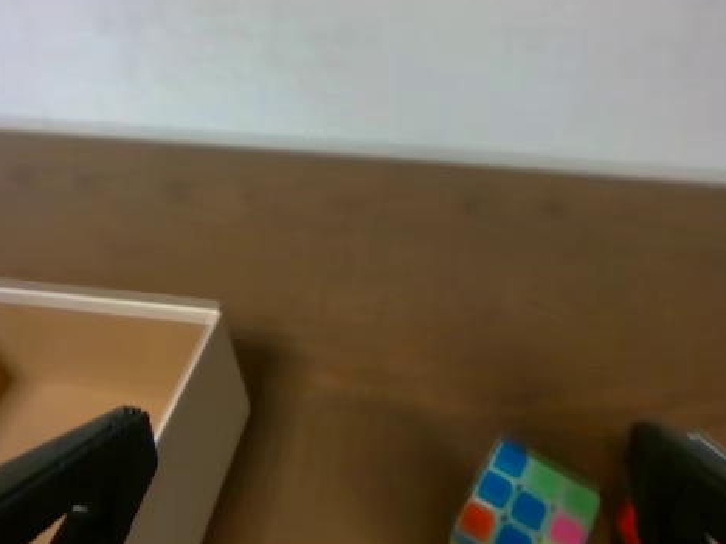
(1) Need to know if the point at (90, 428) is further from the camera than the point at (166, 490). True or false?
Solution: False
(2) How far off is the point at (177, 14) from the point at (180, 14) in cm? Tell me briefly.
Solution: Just about 0.3 cm.
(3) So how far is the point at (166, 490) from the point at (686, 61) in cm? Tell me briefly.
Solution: They're about 56.1 cm apart.
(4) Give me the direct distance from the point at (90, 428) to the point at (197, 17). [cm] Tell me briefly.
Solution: Just about 55.5 cm.
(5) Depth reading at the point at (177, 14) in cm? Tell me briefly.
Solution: Looks like 54.1 cm.
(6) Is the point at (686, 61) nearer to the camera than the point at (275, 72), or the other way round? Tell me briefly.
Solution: The point at (686, 61) sits closer.
